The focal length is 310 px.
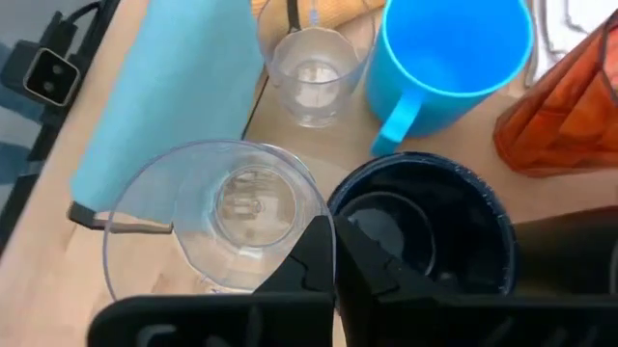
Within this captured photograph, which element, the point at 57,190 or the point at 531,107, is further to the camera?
the point at 57,190

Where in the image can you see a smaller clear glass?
(309, 62)

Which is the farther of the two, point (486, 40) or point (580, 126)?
point (486, 40)

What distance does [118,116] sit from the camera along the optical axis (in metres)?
0.119

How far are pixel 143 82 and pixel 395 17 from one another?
0.162 metres

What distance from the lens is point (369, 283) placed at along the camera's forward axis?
0.212ft

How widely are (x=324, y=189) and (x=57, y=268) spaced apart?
10.50 inches

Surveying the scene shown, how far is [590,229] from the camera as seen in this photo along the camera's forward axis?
138mm

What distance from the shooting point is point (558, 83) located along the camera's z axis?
18.2cm

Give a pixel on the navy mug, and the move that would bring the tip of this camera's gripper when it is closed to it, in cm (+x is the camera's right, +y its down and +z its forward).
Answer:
(425,226), offset (7.7, 1.9, 11.9)

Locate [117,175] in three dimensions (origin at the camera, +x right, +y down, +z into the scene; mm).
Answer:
(-74, 0, 121)

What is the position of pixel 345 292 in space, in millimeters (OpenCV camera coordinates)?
(11, 32, 85)

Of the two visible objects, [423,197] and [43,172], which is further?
[43,172]

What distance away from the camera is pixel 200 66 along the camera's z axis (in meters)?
0.139

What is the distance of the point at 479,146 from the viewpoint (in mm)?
261

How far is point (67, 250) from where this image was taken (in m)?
0.297

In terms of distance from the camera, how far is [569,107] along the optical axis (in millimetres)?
174

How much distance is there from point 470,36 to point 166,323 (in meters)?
0.246

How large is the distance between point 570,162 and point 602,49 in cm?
7.2
